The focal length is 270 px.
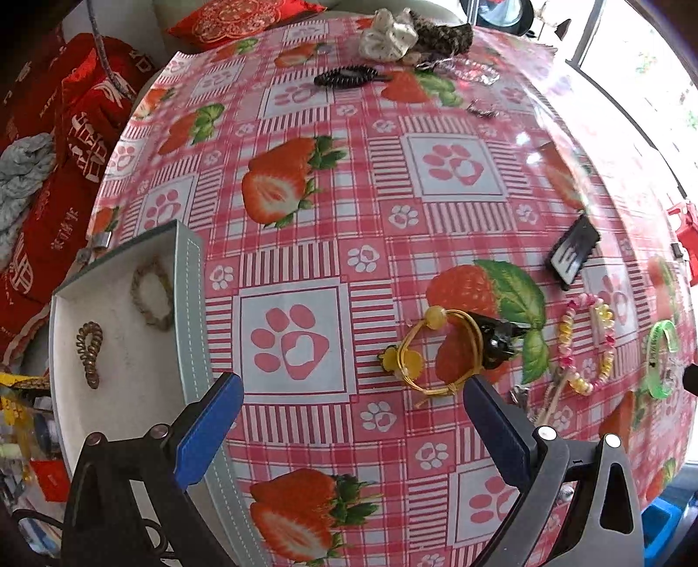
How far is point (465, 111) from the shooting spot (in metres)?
0.20

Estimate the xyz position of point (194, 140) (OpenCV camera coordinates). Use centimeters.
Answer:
(-16.8, -16.8, 21.4)

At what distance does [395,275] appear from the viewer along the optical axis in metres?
0.16

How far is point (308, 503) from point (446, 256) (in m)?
0.18

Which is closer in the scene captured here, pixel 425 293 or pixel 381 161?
pixel 425 293

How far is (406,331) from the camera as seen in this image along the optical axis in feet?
0.50

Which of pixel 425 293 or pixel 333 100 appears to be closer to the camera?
pixel 425 293

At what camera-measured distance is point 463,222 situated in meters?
0.17

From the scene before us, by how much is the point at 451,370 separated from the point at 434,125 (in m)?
0.20

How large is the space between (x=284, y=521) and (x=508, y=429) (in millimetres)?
153

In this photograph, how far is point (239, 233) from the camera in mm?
178

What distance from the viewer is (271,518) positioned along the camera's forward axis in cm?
12.8

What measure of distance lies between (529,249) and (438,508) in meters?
0.18

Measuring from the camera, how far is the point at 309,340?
15.6cm

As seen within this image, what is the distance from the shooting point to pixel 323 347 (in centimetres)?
15.4

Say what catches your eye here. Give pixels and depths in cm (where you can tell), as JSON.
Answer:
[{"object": "tray", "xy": [192, 313], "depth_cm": 14.6}, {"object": "table", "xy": [330, 209], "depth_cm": 17.5}, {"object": "black comb clip", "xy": [573, 253], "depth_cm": 14.9}, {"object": "brown coiled bracelet", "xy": [88, 350]}]

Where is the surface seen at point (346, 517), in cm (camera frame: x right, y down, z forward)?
(-0.3, 13.7, 12.7)

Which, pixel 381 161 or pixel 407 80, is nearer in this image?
pixel 381 161
